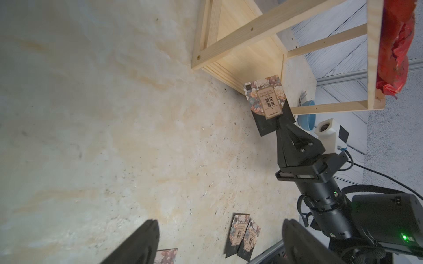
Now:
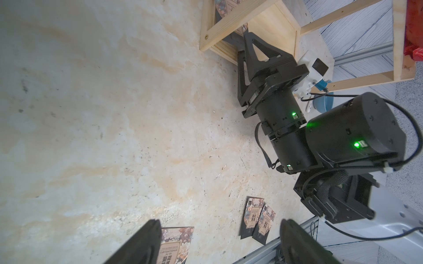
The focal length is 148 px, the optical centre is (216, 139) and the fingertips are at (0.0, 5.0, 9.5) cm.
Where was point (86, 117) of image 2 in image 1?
[64, 136]
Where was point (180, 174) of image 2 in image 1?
[165, 193]
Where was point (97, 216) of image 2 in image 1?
[68, 245]
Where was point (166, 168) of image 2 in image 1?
[151, 188]
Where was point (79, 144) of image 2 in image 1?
[53, 165]
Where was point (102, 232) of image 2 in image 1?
[73, 262]
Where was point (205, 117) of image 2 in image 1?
[194, 134]
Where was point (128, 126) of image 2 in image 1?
[111, 144]
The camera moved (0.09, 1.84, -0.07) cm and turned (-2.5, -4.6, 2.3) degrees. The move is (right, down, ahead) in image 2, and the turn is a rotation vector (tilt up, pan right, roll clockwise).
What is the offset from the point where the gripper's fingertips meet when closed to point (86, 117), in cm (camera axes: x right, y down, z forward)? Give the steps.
In image 1: (64, 136)
Lens distortion: small
Without the rotation = (64, 136) rotated by (2.5, 4.6, -2.3) degrees = (86, 135)
Parallax in y = 135 - 117 = 18 px
Pixels from centre = 135 - 139 = -4 px
Depth = (focal length * move down - pixels from centre * move ahead) / parallax = (148 * 1.84 - (-4) * (-0.07)) / 18 = (272.32 - 0.28) / 18 = 272.04 / 18 = 15.1 cm
Right of the camera = (x - centre x) * depth / focal length = (86 - 216) * 15.1 / 148 = -13.3 cm
Down from the camera = (y - centre y) * depth / focal length = (117 - 139) * 15.1 / 148 = -2.2 cm
Offset = (right, down, depth) - fingertips = (-13.3, -2.2, 15.1) - (0.0, 5.0, 9.5) = (-13.3, -7.2, 5.6) cm
If I closed now, would that point be between the fingertips? no
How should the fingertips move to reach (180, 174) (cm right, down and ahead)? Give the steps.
In image 1: (165, 193)
Lens distortion: small
Without the rotation = (165, 193) rotated by (2.5, 4.6, -2.3) degrees = (181, 186)
Parallax in y = 186 - 174 = 12 px
Pixels from centre = 186 - 139 = 47 px
Depth = (focal length * move down - pixels from centre * move ahead) / parallax = (148 * 1.84 - 47 * (-0.07)) / 12 = (272.32 - (-3.29)) / 12 = 275.61 / 12 = 23.0 cm
Right of the camera: about -5.7 cm
Down from the camera: about 5.0 cm
Offset = (right, down, depth) - fingertips = (-5.7, 5.0, 23.0) - (0.0, 5.0, 9.5) = (-5.7, 0.0, 13.5) cm
If I closed now, would that point be between the fingertips? no
